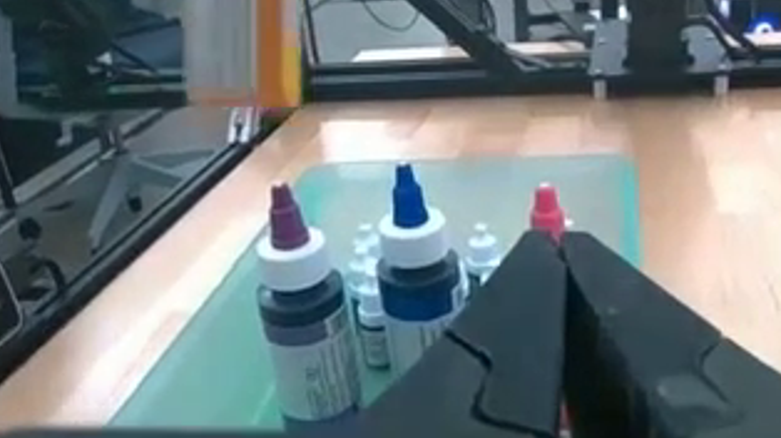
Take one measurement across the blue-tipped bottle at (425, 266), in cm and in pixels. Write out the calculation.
Physical size ~ 3.2 cm
Edge pixels: (380, 272), (459, 263)
Size in pixels = sqrt((459 - 380)**2 + (272 - 263)**2) = 80 px
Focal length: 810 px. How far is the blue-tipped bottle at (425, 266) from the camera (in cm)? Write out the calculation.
Depth = focal length * physical size / size in pixels = 810 * 3.2 / 80 = 32.4 cm
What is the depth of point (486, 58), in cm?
76.8
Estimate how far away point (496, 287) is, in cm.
8.8
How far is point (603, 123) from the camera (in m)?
0.69
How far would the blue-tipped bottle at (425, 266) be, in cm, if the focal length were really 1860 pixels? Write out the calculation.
Depth = focal length * physical size / size in pixels = 1860 * 3.2 / 80 = 74.4 cm
